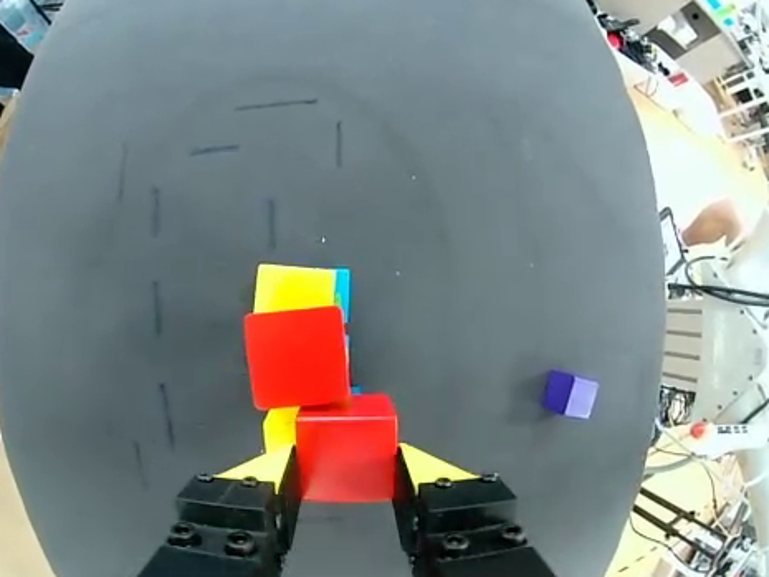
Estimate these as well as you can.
<question>If I'm facing the camera, should I look to my left or right of the red cube at column 293, row 349 to find the small purple cube at column 569, row 395?</question>
<answer>Left</answer>
<question>In a mirrored, selfie-style preview of this shot, which way from the small purple cube at column 569, row 395 is the red cube at column 293, row 349: right or left?</question>
<answer>Right</answer>
<question>Does reaching the red cube at column 293, row 349 with the camera take a longer move than reaching the small purple cube at column 569, row 395?</question>
<answer>No</answer>
